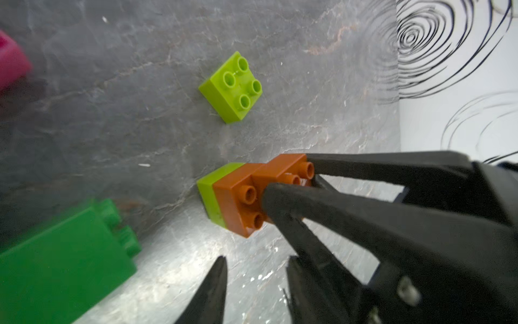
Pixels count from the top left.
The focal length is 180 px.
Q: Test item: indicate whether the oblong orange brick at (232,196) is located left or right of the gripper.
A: I'd say left.
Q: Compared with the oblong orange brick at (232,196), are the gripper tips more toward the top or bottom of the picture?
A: The gripper tips are closer to the bottom edge than the oblong orange brick at (232,196).
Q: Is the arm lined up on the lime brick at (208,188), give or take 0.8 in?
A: no
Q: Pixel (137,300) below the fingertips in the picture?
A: Yes.
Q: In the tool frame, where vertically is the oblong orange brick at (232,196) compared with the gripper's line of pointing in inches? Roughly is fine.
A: 1 in up.
